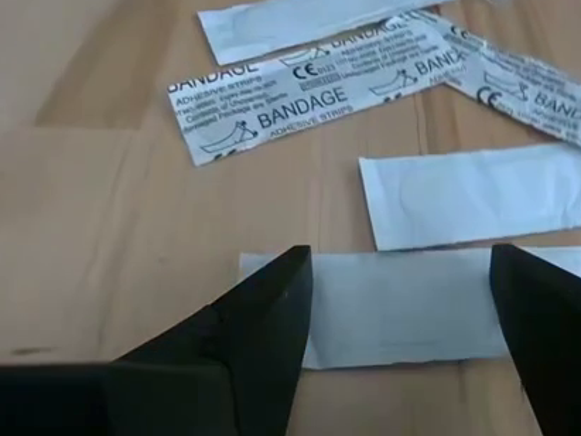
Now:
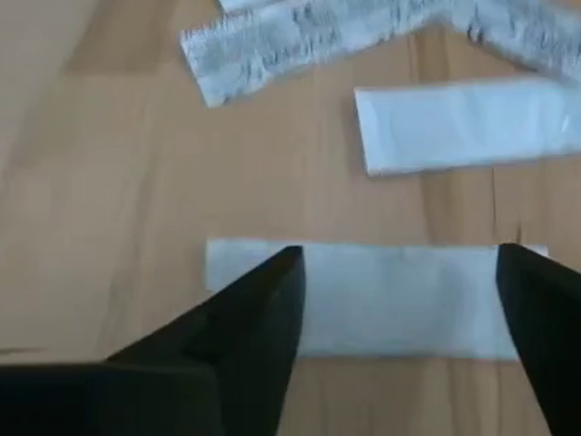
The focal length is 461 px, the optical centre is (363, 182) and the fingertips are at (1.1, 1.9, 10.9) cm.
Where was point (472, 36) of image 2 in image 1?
[482, 100]
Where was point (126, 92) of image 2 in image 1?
[102, 147]
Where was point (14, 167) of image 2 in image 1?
out of view
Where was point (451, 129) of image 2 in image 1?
[464, 198]
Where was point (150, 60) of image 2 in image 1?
[134, 113]
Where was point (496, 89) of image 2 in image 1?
[510, 156]
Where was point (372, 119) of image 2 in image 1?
[378, 189]
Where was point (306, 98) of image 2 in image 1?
[304, 158]
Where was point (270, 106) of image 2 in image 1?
[265, 167]
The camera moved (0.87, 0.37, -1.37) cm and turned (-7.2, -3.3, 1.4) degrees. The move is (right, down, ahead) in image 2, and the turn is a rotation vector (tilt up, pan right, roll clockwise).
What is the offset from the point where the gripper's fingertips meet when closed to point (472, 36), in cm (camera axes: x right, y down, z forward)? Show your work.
Match in image 1: (482, 100)
Lens distortion: small
Without the rotation = (482, 100) rotated by (7.2, 3.3, -1.4) degrees = (512, 33)
Parallax in x = 512 - 472 = 40 px
Pixels from centre = 512 - 363 = 149 px
Depth = (focal length * move right - pixels from centre * move ahead) / parallax = (461 * 0.87 - 149 * (-1.37)) / 40 = (401.07 - (-204.13)) / 40 = 605.2 / 40 = 15.1 cm
Right of the camera = (x - centre x) * depth / focal length = (472 - 363) * 15.1 / 461 = 3.6 cm
Down from the camera = (y - centre y) * depth / focal length = (36 - 182) * 15.1 / 461 = -4.8 cm
From the fingertips = (right, down, depth) - fingertips = (3.6, -4.8, 15.1) - (1.1, 1.9, 10.9) = (2.5, -6.7, 4.2) cm
Between the fingers? no
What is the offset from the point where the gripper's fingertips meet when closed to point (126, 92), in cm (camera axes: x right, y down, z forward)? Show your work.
Match in image 1: (102, 147)
Lens distortion: small
Without the rotation = (102, 147) rotated by (7.2, 3.3, -1.4) degrees = (131, 96)
Parallax in x = 131 - 126 = 5 px, too small to triangulate
Estimated depth ≈ 14.5 cm
Right of the camera = (x - centre x) * depth / focal length = (126 - 363) * 14.5 / 461 = -7.5 cm
Down from the camera = (y - centre y) * depth / focal length = (92 - 182) * 14.5 / 461 = -2.8 cm
From the fingertips = (right, down, depth) - fingertips = (-7.5, -2.8, 14.5) - (1.1, 1.9, 10.9) = (-8.6, -4.7, 3.6) cm
Between the fingers? no
